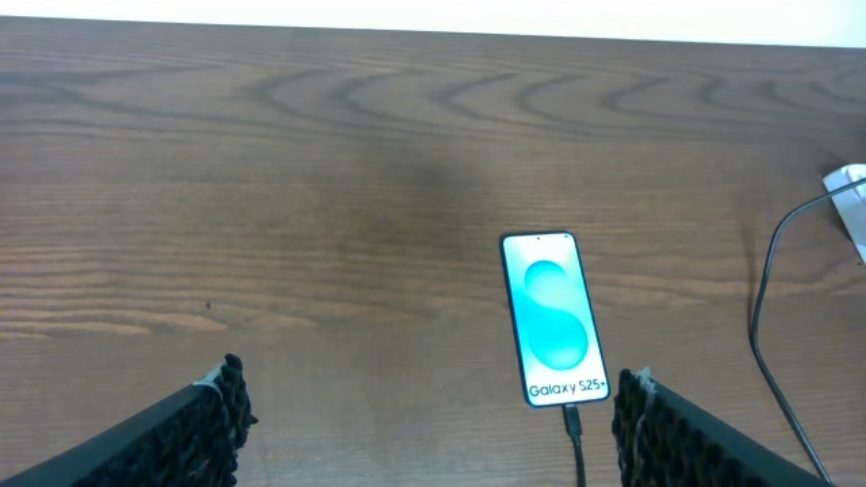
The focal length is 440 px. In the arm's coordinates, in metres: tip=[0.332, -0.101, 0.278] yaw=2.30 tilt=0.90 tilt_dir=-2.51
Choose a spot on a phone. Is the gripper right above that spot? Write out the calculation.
Phone: at (563, 372)
Going straight down, the gripper lands at: (389, 433)
Offset right in the picture: about 0.147 m
Offset up in the picture: about 0.050 m
Picture right, in the arm's axes = (cos(yaw), sin(yaw)) = (cos(2.30), sin(2.30)) = (-0.666, 0.746)
Picture up, in the arm's axes = (-sin(yaw), cos(yaw)) = (-0.746, -0.666)
Move = offset right * picture right + offset up * picture up = 0.147 * (-0.666, 0.746) + 0.050 * (-0.746, -0.666) = (-0.135, 0.076) m
Target = tip + move = (0.332, -0.101) + (-0.135, 0.076) = (0.197, -0.025) m
Distance to move = sqrt((-0.135)^2 + 0.076^2) = 0.155 m
Lined up (within 0.02 m)? 0.155 >= 0.02, so no
